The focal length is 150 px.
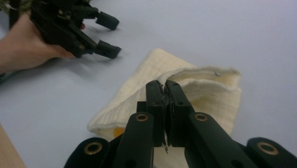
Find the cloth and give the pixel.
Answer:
(210, 95)

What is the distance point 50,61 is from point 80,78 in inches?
3.19

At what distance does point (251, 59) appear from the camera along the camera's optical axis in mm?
233

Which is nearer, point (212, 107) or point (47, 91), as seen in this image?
point (212, 107)

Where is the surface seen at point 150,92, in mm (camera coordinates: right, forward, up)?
(1, 92, -5)

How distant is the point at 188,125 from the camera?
0.071 metres

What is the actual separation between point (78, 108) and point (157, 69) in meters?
0.134

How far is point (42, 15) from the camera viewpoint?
21.4 centimetres

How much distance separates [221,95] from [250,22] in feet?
0.560

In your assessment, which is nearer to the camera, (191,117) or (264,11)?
(191,117)

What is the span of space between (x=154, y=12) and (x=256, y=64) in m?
0.220

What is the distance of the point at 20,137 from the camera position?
21.7cm

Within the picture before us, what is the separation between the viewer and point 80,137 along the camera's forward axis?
0.675 feet

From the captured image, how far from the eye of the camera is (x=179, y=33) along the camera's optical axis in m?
0.284

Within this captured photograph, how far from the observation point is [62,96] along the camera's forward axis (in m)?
0.244

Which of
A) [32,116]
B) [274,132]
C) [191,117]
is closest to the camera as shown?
[191,117]

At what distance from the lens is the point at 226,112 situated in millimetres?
189

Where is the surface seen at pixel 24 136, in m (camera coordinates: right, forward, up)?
(-0.178, 0.217, -0.076)
